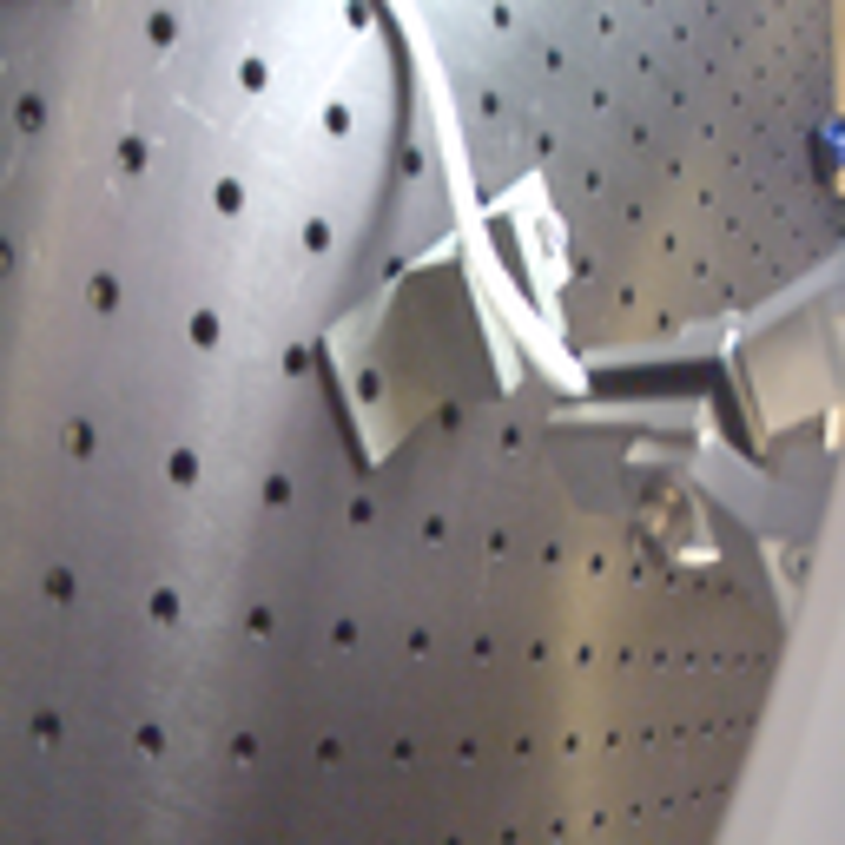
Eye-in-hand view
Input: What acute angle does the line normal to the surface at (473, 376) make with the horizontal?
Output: roughly 0 degrees
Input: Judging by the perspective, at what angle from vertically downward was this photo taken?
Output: roughly 36 degrees
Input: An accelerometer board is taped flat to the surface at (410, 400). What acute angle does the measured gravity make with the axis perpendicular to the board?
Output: roughly 2 degrees
